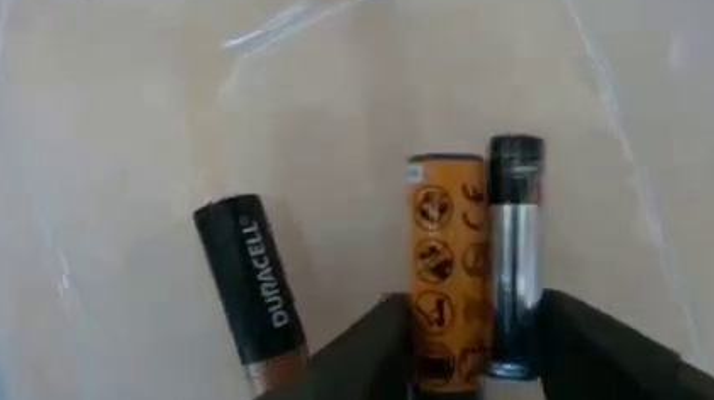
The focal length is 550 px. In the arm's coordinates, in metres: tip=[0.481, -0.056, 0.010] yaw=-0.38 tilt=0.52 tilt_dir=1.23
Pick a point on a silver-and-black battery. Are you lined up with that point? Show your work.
Silver-and-black battery: pixel (514, 253)
Going straight down, the gripper lands at: (480, 320)
Offset right in the image ≈ 0.005 m
Offset up in the image ≈ 0.012 m
Image right, in the arm's axes = (cos(yaw), sin(yaw)) = (cos(-0.38), sin(-0.38)) = (0.929, -0.371)
Image up, in the arm's axes = (-sin(yaw), cos(yaw)) = (0.371, 0.929)
Move = offset right × image right + offset up × image up = 0.005 × (0.929, -0.371) + 0.012 × (0.371, 0.929) = (0.009, 0.009) m
Goal = tip + move = (0.481, -0.056) + (0.009, 0.009) = (0.490, -0.047) m
Length of the move = √(0.009² + 0.009²) = 0.013 m
Lined up (within 0.02 m)? 0.013 < 0.02, so yes
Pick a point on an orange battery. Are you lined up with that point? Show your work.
Orange battery: pixel (443, 288)
Going straight down, the gripper lands at: (480, 320)
Offset right in the image ≈ -0.008 m
Offset up in the image ≈ 0.006 m
Image right, in the arm's axes = (cos(yaw), sin(yaw)) = (cos(-0.38), sin(-0.38)) = (0.929, -0.371)
Image up, in the arm's axes = (-sin(yaw), cos(yaw)) = (0.371, 0.929)
Move = offset right × image right + offset up × image up = -0.008 × (0.929, -0.371) + 0.006 × (0.371, 0.929) = (-0.005, 0.009) m
Goal = tip + move = (0.481, -0.056) + (-0.005, 0.009) = (0.476, -0.047) m
Length of the move = √((-0.005)² + 0.009²) = 0.010 m
Lined up (within 0.02 m)? 0.010 < 0.02, so yes
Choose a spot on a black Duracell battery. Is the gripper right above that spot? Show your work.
Black Duracell battery: pixel (255, 290)
Going straight down, the gripper lands at: (480, 320)
Offset right in the image ≈ -0.044 m
Offset up in the image ≈ 0.006 m
Image right, in the arm's axes = (cos(yaw), sin(yaw)) = (cos(-0.38), sin(-0.38)) = (0.929, -0.371)
Image up, in the arm's axes = (-sin(yaw), cos(yaw)) = (0.371, 0.929)
Move = offset right × image right + offset up × image up = -0.044 × (0.929, -0.371) + 0.006 × (0.371, 0.929) = (-0.039, 0.022) m
Goal = tip + move = (0.481, -0.056) + (-0.039, 0.022) = (0.442, -0.034) m
Length of the move = √((-0.039)² + 0.022²) = 0.045 m
Lined up (within 0.02 m)? 0.045 ≥ 0.02, so no
